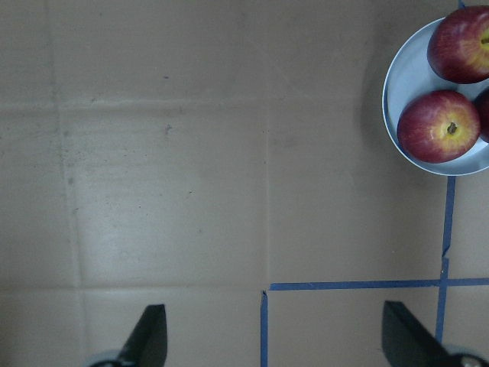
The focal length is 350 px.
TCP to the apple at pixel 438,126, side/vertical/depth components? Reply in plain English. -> To bring the fingertips to the apple at pixel 438,126, the gripper must move 18.5 cm to the right, 9.6 cm up and 21.7 cm forward.
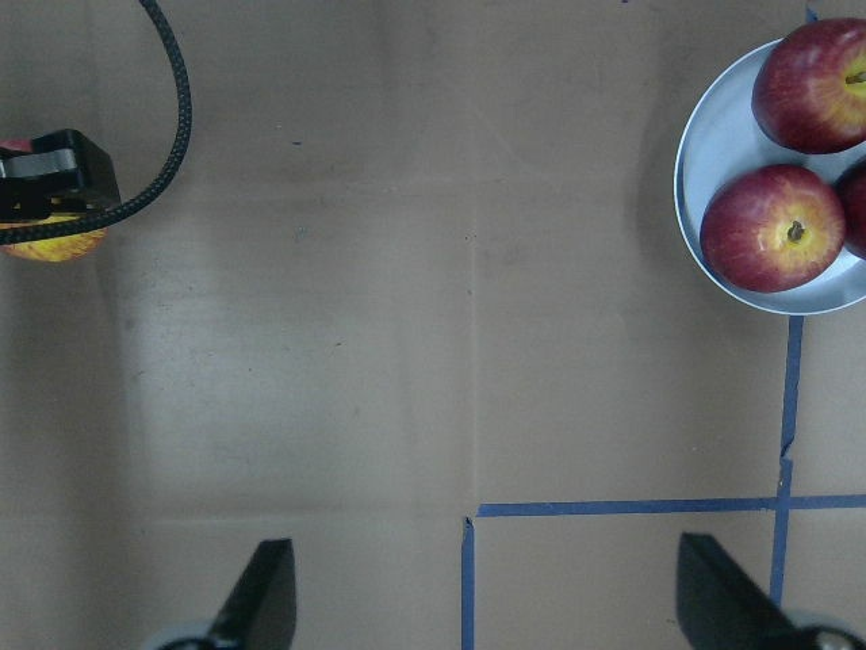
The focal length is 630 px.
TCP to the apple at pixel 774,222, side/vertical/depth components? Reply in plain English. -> To bring the fingertips to the apple at pixel 774,222, the gripper must move 18.6 cm to the right, 9.7 cm up and 22.2 cm forward.
